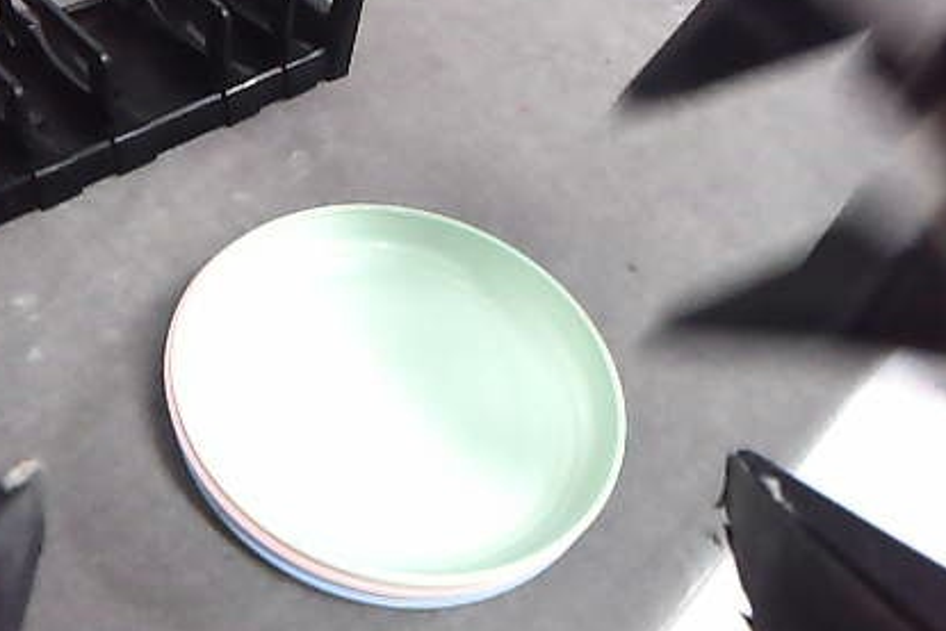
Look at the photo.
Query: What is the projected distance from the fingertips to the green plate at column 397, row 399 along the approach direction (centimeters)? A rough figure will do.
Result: 33
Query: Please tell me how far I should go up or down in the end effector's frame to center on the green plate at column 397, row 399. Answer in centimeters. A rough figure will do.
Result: down by 17
